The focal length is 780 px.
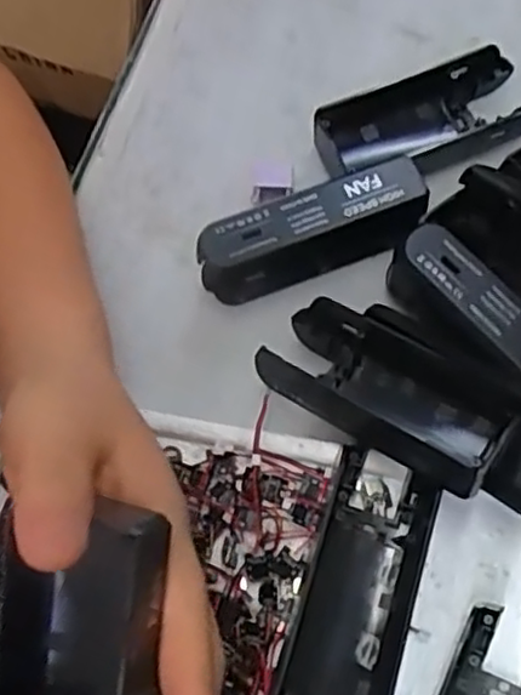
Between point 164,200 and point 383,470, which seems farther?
point 164,200

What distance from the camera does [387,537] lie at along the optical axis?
0.331 meters

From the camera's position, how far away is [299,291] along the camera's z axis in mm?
392

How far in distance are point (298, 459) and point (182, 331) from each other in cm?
9.1

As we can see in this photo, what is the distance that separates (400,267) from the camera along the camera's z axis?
1.212 ft

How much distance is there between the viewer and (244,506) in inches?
13.26

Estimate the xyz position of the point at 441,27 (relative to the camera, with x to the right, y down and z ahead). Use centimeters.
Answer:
(10.1, -17.7, 44.2)

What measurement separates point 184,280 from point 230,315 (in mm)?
32

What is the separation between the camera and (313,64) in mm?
435

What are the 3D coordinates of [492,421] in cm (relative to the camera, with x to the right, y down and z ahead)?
(9.8, 3.1, 32.9)

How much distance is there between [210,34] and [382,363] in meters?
0.221

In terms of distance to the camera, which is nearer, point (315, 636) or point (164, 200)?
point (315, 636)

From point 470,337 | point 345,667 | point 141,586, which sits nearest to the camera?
point 141,586

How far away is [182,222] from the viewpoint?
1.308 feet

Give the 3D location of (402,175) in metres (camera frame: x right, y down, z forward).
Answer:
(0.065, -0.079, 0.363)

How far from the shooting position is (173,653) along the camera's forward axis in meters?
0.233

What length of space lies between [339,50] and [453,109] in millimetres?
73

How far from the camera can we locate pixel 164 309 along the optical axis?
0.394 m

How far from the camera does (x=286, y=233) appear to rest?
1.159 ft

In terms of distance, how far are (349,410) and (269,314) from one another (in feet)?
0.267

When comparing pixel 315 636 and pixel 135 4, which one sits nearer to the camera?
pixel 315 636

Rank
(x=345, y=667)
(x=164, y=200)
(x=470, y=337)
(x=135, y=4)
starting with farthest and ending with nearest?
(x=135, y=4) > (x=164, y=200) > (x=470, y=337) > (x=345, y=667)

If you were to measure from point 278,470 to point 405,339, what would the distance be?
0.079 metres
